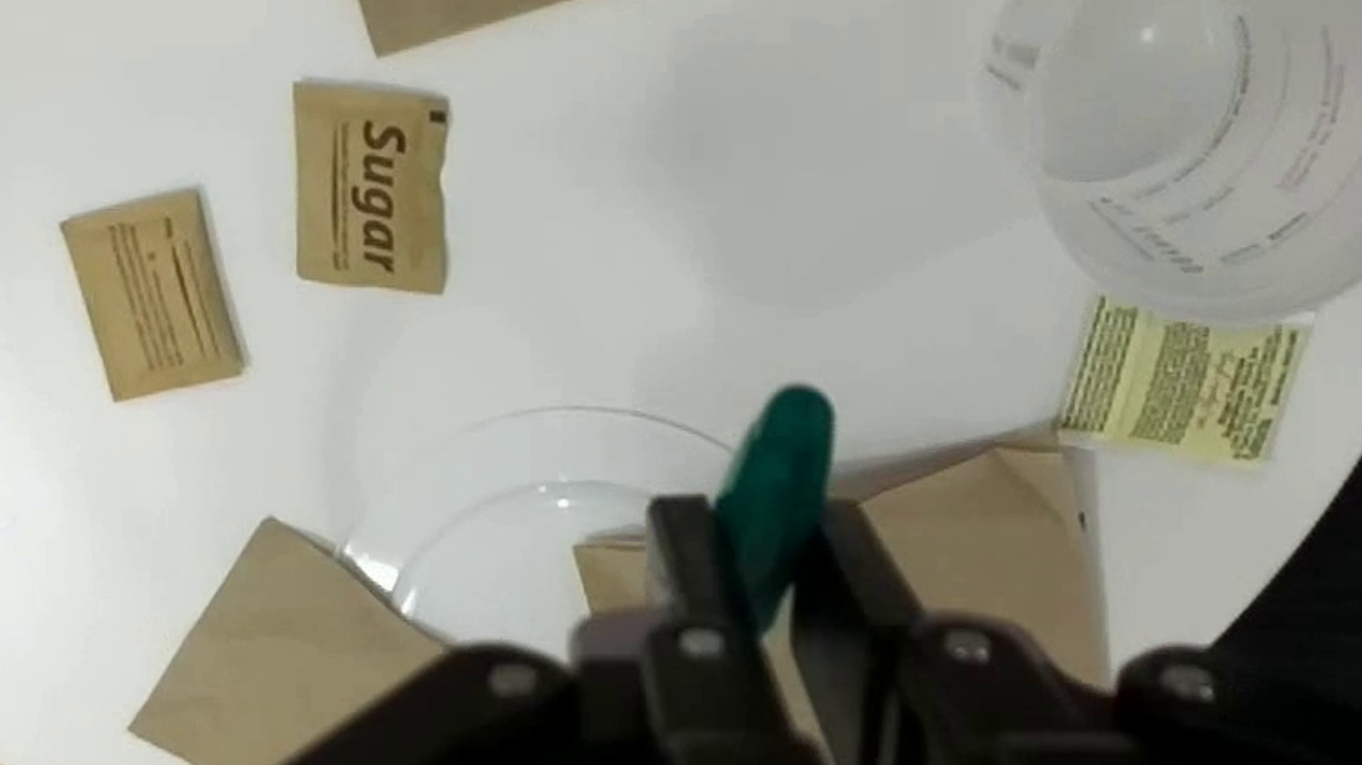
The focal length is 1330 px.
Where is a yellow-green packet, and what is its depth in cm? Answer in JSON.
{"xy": [1182, 378], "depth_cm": 41.7}
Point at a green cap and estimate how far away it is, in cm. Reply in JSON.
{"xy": [786, 457], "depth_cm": 16.2}
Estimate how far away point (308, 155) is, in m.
0.418
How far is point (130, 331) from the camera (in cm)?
44.4
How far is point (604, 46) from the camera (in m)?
0.402
